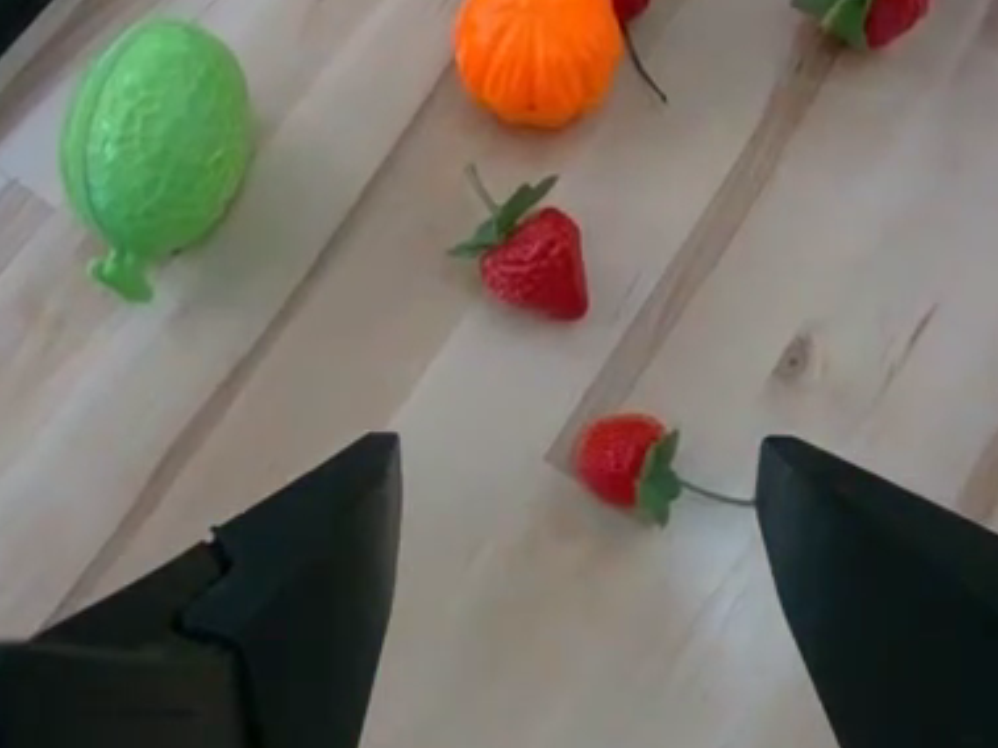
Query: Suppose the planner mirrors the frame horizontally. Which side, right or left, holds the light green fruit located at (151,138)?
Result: Right.
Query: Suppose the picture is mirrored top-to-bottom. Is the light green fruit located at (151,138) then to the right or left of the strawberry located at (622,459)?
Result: Left.
